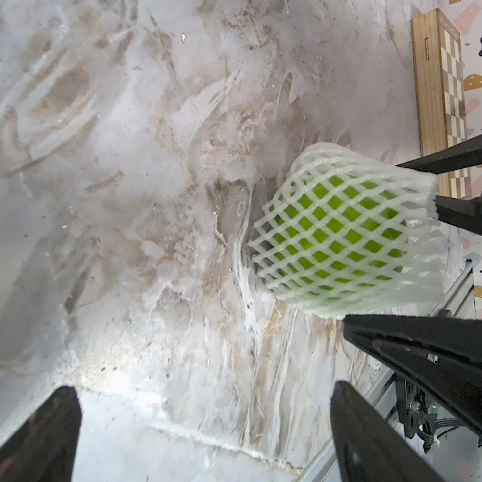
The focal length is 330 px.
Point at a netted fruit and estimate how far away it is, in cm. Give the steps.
Location: (338, 234)
Opposite edges: (330, 317), (377, 160)
Span in the image = sqrt((377 - 330)**2 + (317 - 160)**2) = 164 px
True span ~ 8.2 cm
Distance from the camera = focal length * true span / span in the image = 330 * 8.2 / 164 = 16.5 cm
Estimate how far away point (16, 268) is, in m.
0.113
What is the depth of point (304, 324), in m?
0.231
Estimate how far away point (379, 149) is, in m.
0.334
